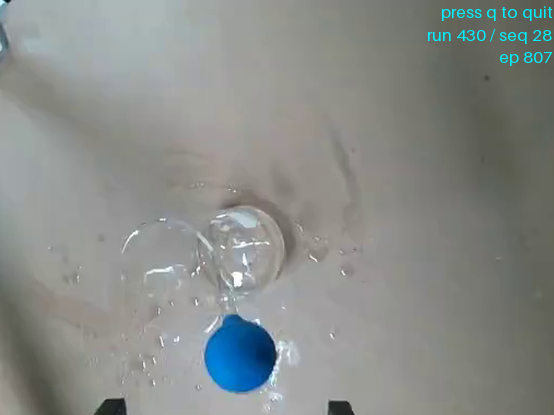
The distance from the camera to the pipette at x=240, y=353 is 19 cm.
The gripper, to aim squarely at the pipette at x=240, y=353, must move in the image up.
